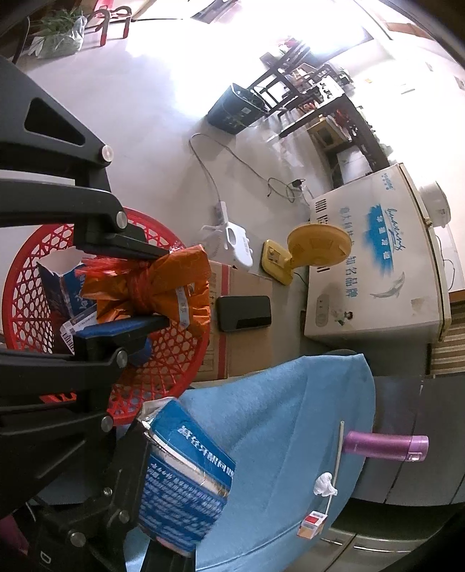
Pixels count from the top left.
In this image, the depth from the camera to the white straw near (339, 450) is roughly 13.4 inches.
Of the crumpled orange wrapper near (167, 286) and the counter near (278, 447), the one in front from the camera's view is the crumpled orange wrapper.
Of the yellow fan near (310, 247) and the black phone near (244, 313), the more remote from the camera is the yellow fan.
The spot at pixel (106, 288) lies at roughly 4.0 inches from the camera.
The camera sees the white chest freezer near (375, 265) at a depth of 37.2 inches.
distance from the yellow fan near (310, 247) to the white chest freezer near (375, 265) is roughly 15.3 inches
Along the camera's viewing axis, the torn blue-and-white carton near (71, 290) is 8.3 inches out.
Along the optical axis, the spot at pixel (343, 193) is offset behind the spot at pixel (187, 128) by 9.3 inches.
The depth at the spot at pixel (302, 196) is 62.5 inches.
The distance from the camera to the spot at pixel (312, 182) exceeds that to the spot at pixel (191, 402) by 61.2 inches.
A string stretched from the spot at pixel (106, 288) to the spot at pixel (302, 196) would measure 71.2 inches.
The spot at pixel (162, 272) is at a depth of 4.1 inches.
